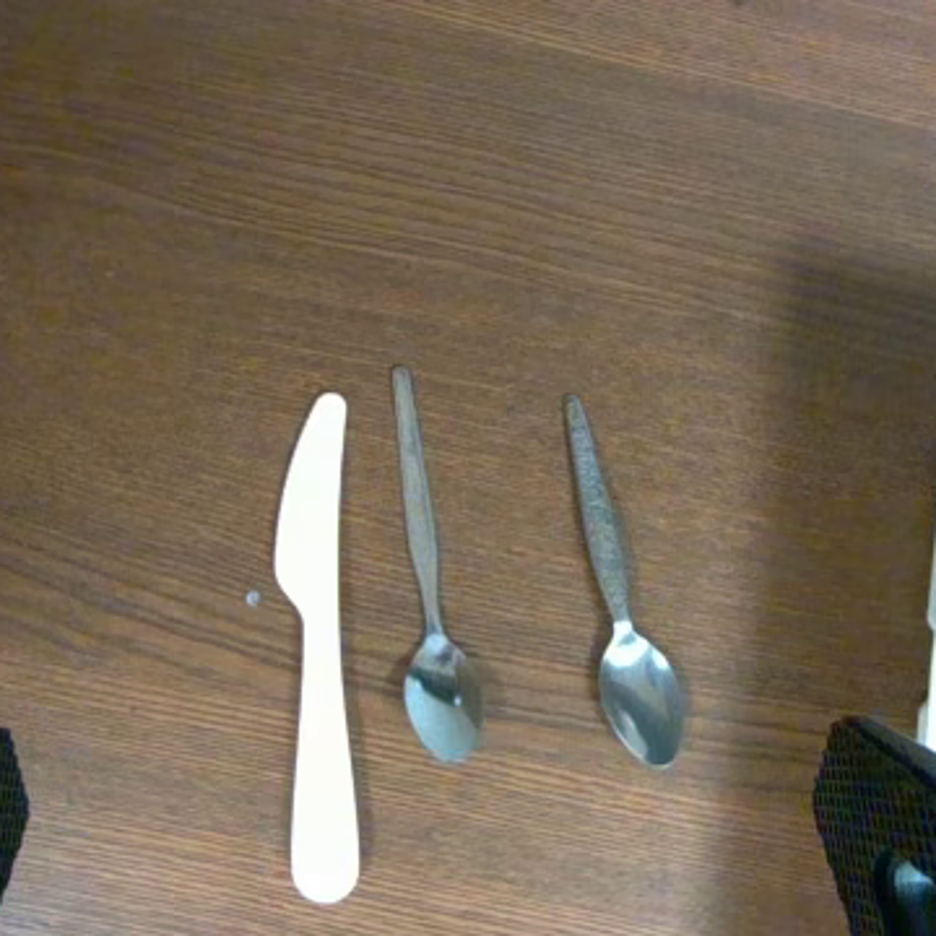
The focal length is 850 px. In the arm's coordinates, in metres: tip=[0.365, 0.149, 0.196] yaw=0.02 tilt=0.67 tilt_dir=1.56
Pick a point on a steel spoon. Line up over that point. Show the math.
Steel spoon: pixel (443, 687)
Spot straight below the gripper: (410, 690)
Gap right in the image ≈ 0.011 m
Gap up in the image ≈ 0.001 m
Image right, in the arm's axes = (cos(yaw), sin(yaw)) = (cos(0.02), sin(0.02)) = (1.000, 0.020)
Image up, in the arm's axes = (-sin(yaw), cos(yaw)) = (-0.020, 1.000)
Move = gap right × image right + gap up × image up = 0.011 × (1.000, 0.020) + 0.001 × (-0.020, 1.000) = (0.011, 0.001) m
Goal = tip + move = (0.365, 0.149) + (0.011, 0.001) = (0.376, 0.150) m
Length of the move = √(0.011² + 0.001²) = 0.011 m
Already lined up (within 0.02 m)? 0.011 < 0.02, so yes
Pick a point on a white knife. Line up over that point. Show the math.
White knife: pixel (310, 503)
Spot straight below the gripper: (410, 690)
Gap right in the image ≈ -0.037 m
Gap up in the image ≈ 0.066 m
Image right, in the arm's axes = (cos(yaw), sin(yaw)) = (cos(0.02), sin(0.02)) = (1.000, 0.020)
Image up, in the arm's axes = (-sin(yaw), cos(yaw)) = (-0.020, 1.000)
Move = gap right × image right + gap up × image up = -0.037 × (1.000, 0.020) + 0.066 × (-0.020, 1.000) = (-0.038, 0.065) m
Goal = tip + move = (0.365, 0.149) + (-0.038, 0.065) = (0.327, 0.214) m
Length of the move = √((-0.038)² + 0.065²) = 0.075 m
Already lined up (within 0.02 m)? 0.075 ≥ 0.02, so no
